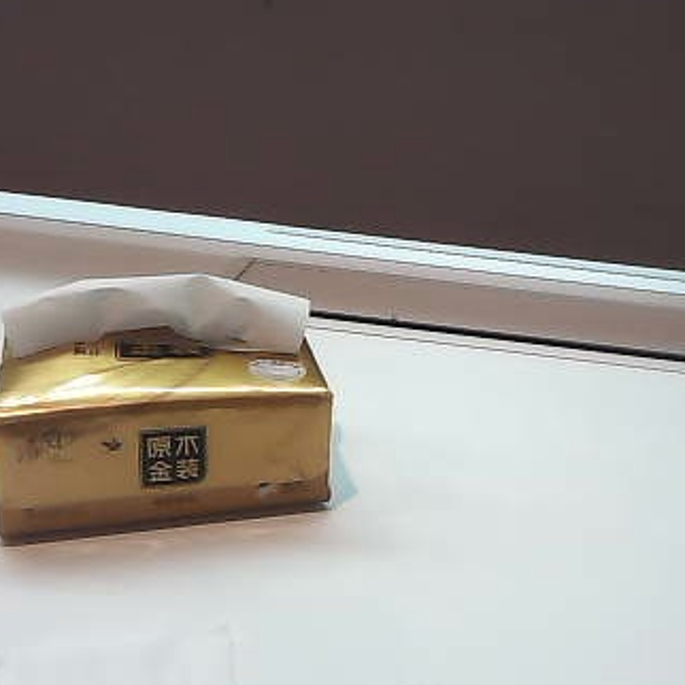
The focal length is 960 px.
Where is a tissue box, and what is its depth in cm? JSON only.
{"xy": [126, 430], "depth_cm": 39.0}
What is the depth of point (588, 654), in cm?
36.5
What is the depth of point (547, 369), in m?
0.601
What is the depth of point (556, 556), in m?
0.421
